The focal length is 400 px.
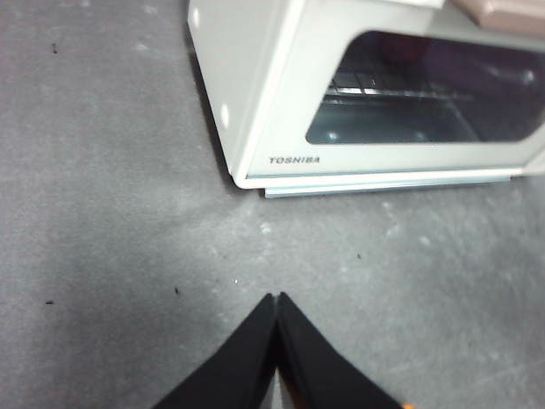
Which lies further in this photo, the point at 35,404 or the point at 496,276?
the point at 496,276

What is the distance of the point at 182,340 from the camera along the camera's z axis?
248mm

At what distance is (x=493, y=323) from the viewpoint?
322mm

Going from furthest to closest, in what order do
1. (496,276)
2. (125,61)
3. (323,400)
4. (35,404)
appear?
(125,61)
(496,276)
(35,404)
(323,400)

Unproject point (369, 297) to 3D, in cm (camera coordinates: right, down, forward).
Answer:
(7.5, 7.1, 30.5)

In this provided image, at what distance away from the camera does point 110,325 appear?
0.242 m

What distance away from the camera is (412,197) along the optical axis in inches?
15.21

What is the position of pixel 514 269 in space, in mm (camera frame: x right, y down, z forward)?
(223, 60, 366)

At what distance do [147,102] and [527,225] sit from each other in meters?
0.395

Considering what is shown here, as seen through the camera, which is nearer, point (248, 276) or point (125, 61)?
point (248, 276)

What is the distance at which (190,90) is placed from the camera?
1.280 feet

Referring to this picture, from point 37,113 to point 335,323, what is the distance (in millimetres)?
284

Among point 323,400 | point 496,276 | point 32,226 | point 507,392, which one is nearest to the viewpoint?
point 323,400

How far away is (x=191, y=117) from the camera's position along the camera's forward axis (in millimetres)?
369

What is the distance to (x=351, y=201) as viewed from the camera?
361mm

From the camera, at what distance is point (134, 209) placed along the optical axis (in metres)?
0.294

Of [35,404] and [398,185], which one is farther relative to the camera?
[398,185]

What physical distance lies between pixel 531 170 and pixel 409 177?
0.153m

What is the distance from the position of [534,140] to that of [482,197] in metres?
0.076

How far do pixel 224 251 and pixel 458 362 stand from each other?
0.191 m

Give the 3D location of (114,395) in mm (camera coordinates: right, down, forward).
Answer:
(-87, 105, 221)

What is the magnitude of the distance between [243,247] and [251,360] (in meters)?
0.218

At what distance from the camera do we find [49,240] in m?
0.263
